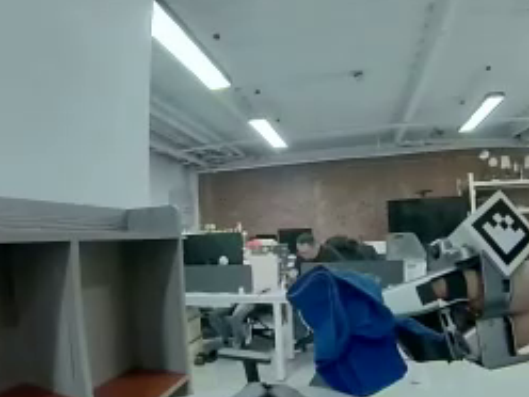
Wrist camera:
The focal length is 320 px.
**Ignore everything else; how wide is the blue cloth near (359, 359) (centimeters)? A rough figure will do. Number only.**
7

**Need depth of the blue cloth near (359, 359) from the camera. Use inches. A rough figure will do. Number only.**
10

